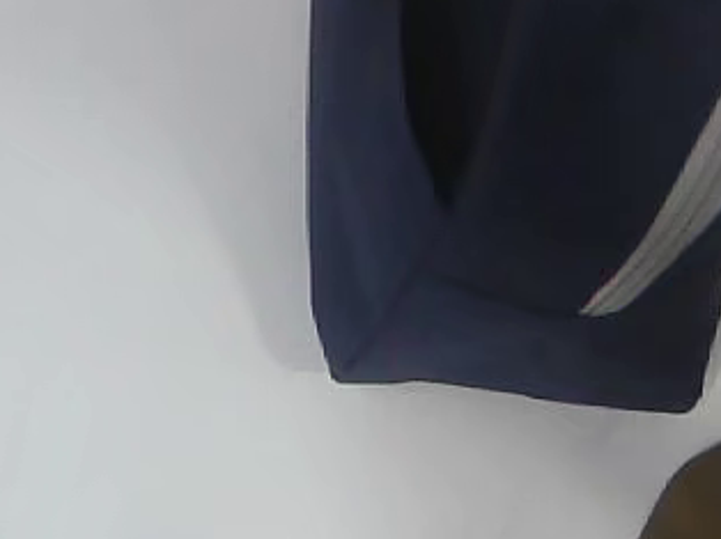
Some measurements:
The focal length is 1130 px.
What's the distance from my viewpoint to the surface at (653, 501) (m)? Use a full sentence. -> From where the picture was taken, the surface at (653, 501) is about 0.419 m away.
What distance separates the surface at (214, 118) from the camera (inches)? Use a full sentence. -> The estimated depth of the surface at (214, 118) from the camera is 18.8 in.
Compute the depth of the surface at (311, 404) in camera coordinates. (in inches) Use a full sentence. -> The camera sees the surface at (311, 404) at a depth of 17.0 in.
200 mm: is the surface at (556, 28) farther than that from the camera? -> yes
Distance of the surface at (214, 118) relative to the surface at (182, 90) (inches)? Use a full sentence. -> The surface at (182, 90) and the surface at (214, 118) sit about 0.8 in from each other.
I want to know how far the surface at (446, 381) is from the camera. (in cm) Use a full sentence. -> The surface at (446, 381) appears at a camera distance of 41.0 cm.
